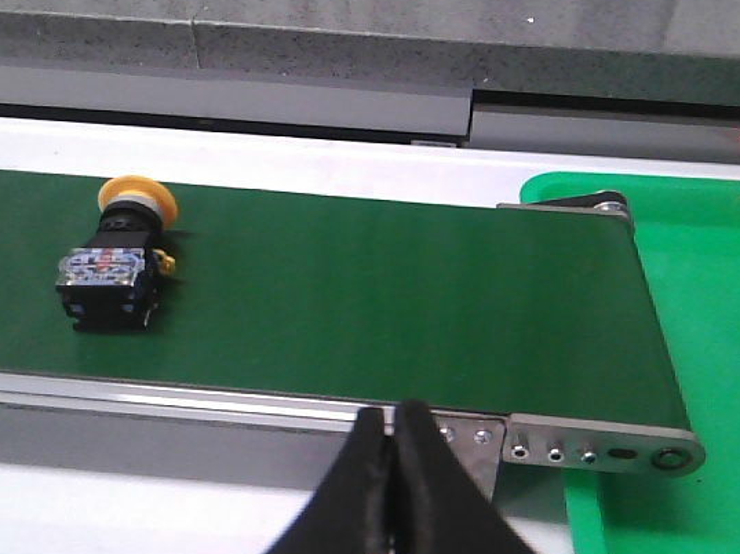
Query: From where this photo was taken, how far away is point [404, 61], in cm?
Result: 52.7cm
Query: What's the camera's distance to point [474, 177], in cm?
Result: 54.3cm
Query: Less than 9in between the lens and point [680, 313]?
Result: no
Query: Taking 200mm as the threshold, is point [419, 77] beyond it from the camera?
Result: yes
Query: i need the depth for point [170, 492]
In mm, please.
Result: 330mm
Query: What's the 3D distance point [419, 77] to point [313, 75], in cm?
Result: 8.5cm
